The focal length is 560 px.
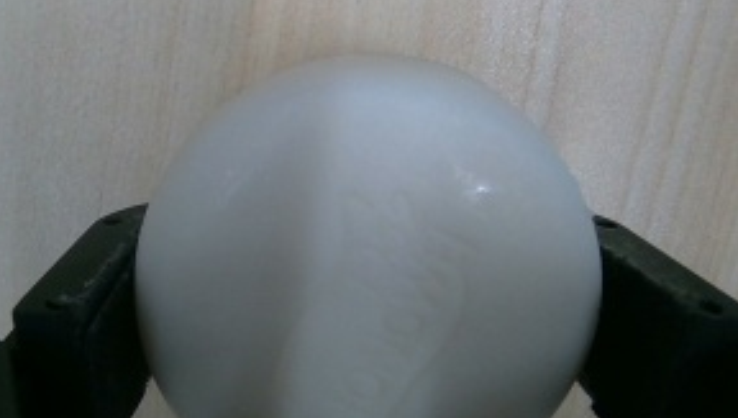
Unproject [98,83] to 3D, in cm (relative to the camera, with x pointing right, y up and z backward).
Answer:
(-5.1, 2.4, -10.0)

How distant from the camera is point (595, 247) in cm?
8.0

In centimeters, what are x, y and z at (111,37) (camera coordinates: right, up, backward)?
(-4.8, 3.2, -9.9)

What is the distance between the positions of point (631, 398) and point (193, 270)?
6.2 centimetres

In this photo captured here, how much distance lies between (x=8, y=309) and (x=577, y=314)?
0.353 ft

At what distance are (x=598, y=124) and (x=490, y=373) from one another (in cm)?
6.2

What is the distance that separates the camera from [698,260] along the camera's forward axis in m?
0.123

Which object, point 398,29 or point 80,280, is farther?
point 398,29

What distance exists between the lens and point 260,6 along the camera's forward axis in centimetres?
10.1

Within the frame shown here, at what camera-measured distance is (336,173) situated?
6.6 cm

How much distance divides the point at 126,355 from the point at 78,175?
4.6 centimetres

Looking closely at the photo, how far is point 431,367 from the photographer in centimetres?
7.2

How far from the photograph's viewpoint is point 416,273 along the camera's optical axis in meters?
0.069

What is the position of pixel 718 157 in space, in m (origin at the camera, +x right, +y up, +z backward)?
(0.068, 0.010, -0.118)

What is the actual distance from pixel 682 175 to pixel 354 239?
8.2 centimetres

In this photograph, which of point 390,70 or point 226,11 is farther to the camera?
point 226,11

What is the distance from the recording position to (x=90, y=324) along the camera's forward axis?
0.214 feet

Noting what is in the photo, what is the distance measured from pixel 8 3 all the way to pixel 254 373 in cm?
8.2

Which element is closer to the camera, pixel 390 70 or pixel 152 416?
pixel 390 70

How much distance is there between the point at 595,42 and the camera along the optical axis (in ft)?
0.361

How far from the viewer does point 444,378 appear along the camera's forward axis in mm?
73
